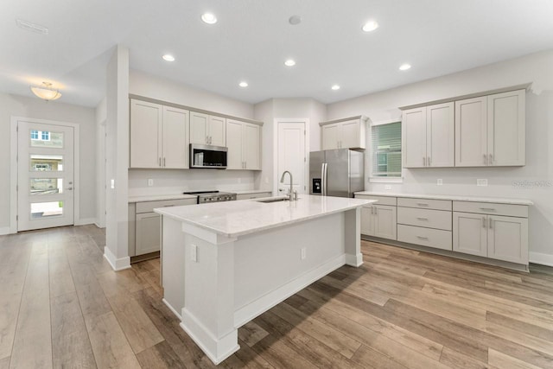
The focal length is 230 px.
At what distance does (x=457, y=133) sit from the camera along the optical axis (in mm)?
3658

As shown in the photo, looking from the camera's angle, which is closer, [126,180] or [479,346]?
[479,346]

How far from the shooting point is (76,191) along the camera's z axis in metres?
5.62

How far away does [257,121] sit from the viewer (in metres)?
5.32

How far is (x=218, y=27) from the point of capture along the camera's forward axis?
270cm

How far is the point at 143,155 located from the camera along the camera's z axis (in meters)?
3.64

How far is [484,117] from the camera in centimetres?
342

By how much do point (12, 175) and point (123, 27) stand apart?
15.2ft

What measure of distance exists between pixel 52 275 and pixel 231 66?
12.2 ft

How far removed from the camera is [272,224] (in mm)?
1596

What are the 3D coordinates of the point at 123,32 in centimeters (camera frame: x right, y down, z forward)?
(-185, -183, 277)

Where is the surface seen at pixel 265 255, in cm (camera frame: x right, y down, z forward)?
(-10, 66, 213)

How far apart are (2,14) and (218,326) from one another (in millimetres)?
3846

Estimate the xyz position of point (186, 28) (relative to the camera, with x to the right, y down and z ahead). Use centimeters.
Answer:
(-107, -184, 272)

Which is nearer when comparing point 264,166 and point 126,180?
point 126,180

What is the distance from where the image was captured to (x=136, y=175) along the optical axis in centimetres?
389

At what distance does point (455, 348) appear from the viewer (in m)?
1.67

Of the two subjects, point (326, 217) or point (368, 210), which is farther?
point (368, 210)

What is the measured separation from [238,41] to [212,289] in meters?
2.94

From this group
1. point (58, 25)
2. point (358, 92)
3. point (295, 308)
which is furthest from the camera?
point (358, 92)

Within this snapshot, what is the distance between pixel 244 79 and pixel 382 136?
2.99 m

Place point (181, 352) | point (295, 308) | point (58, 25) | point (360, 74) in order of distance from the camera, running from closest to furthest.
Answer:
point (181, 352), point (295, 308), point (58, 25), point (360, 74)

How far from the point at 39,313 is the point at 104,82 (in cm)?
394
